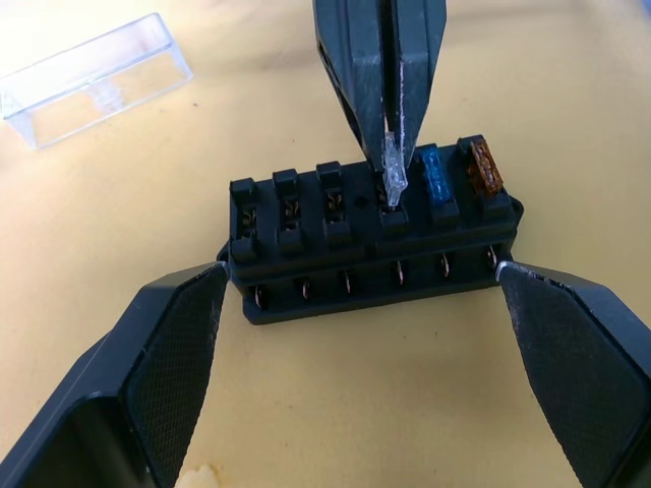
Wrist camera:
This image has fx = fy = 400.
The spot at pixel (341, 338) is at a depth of 13.1 cm.
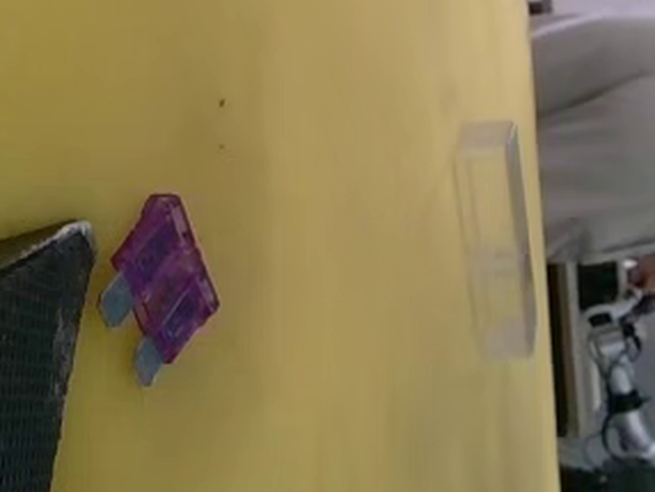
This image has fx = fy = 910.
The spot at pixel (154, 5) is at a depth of 13.1 cm.
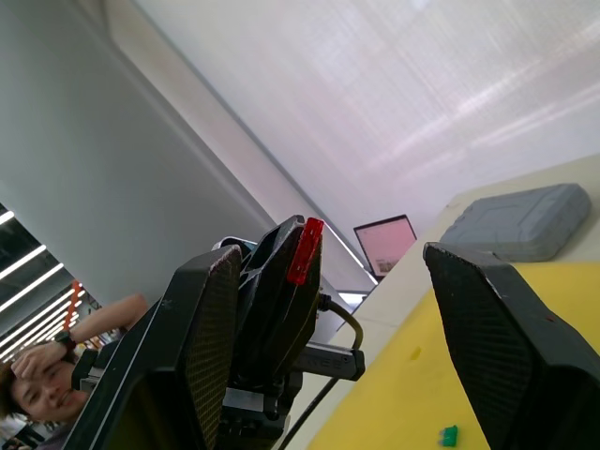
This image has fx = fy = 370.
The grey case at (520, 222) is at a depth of 55.5 cm.
